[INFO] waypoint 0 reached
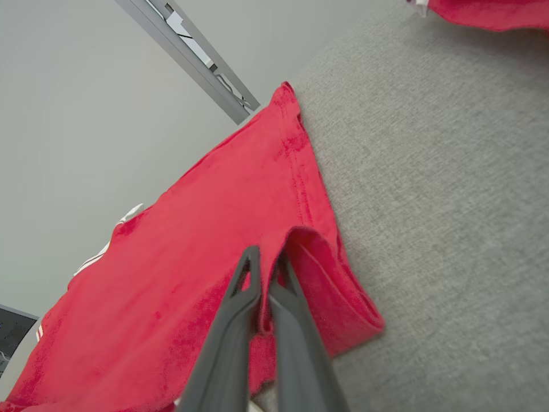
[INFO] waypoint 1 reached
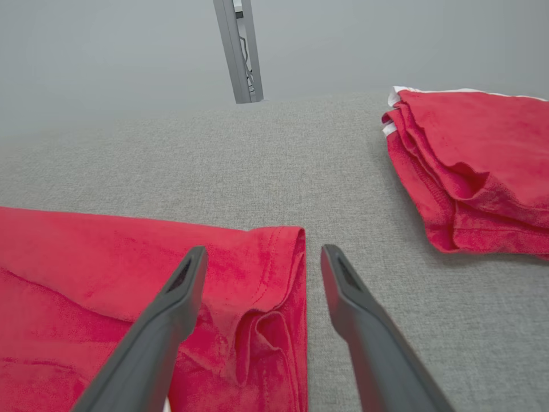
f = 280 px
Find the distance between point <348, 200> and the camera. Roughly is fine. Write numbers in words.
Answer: twenty-two centimetres
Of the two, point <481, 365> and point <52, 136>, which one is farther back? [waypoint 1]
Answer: point <52, 136>
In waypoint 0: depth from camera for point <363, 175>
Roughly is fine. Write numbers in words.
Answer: fourteen centimetres
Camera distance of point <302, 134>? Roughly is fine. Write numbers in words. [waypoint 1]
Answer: twenty-nine centimetres
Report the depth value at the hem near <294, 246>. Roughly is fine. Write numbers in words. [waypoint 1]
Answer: seventeen centimetres
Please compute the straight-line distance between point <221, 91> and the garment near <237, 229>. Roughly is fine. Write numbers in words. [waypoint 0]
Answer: forty-seven centimetres
